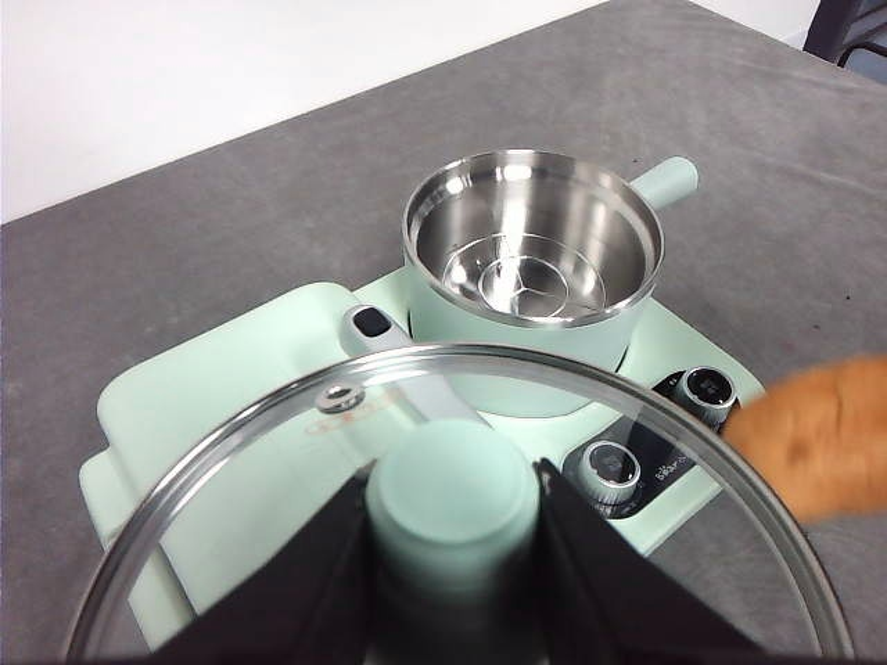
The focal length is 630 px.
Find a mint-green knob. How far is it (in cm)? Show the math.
Position in the image: (451, 492)
Opposite edges: (452, 420), (452, 600)
Size in the image = 600 - 420 = 180 px
True size ~ 3.1 cm
Depth = focal length * true size / size in the image = 630 * 3.1 / 180 = 10.8 cm
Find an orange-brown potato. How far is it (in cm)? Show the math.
Position in the image: (814, 435)
Opposite edges: (805, 371), (805, 520)
Size in the image = 520 - 371 = 149 px
True size ~ 7.1 cm
Depth = focal length * true size / size in the image = 630 * 7.1 / 149 = 30.0 cm
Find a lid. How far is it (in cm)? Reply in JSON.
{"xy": [685, 502], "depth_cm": 35.9}
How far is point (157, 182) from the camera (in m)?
0.624
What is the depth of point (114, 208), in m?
0.596
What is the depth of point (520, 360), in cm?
18.8
